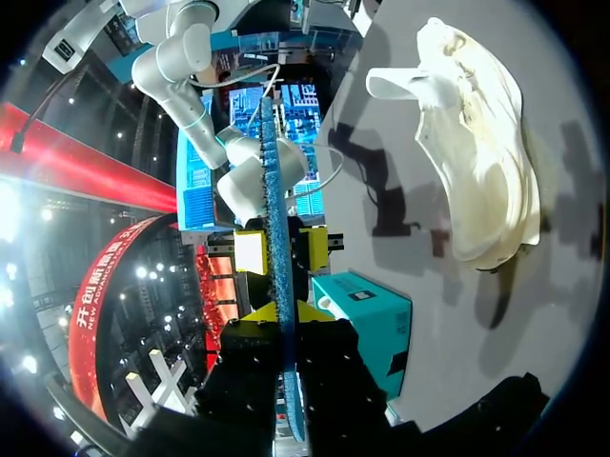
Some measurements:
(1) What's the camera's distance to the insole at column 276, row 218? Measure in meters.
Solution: 0.09 m
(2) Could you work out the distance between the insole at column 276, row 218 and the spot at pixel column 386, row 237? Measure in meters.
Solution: 0.41 m
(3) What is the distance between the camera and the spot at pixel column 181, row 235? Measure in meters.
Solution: 5.73 m
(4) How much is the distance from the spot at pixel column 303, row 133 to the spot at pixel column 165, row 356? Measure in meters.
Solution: 6.40 m
